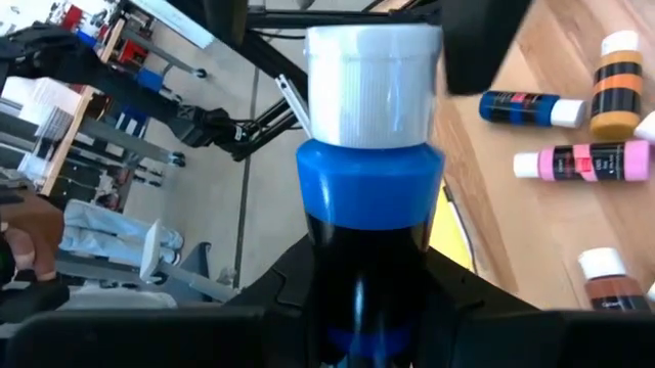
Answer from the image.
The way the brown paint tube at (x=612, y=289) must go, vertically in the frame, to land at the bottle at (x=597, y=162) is up.
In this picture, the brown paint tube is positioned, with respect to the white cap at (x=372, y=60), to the right.
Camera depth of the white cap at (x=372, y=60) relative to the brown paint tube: closer.
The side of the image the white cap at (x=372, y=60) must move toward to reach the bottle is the right.
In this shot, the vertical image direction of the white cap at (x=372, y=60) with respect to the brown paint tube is up.
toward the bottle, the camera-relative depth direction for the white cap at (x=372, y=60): farther
